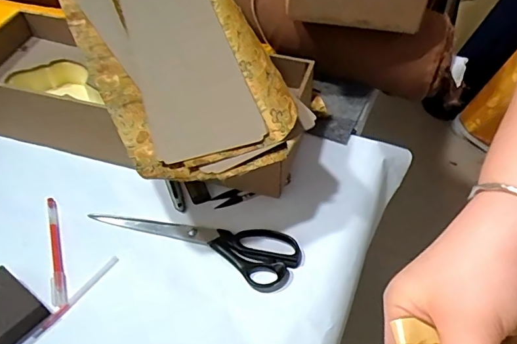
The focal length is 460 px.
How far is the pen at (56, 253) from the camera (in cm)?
51.0
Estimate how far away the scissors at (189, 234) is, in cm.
52.9
